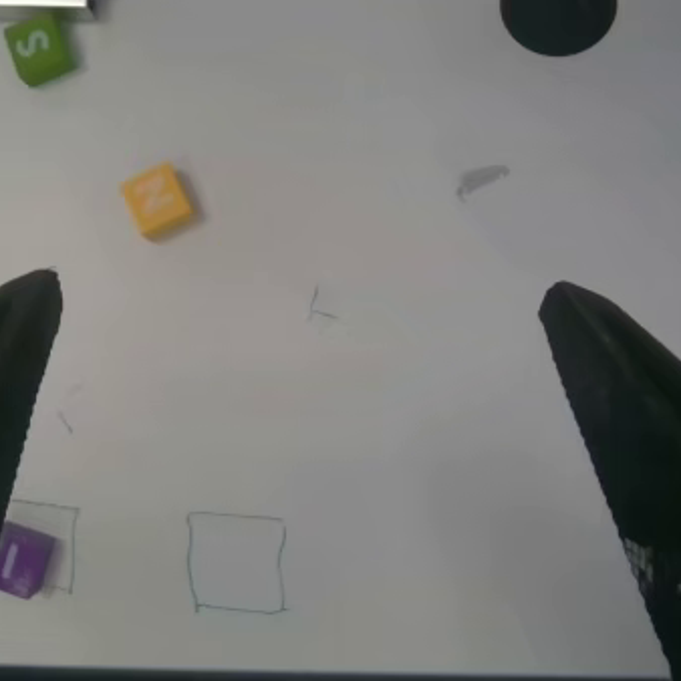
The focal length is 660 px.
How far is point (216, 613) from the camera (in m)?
0.33
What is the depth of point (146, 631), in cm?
33.3
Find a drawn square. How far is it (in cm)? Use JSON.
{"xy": [238, 542], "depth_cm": 33.3}
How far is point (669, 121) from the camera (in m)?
0.33
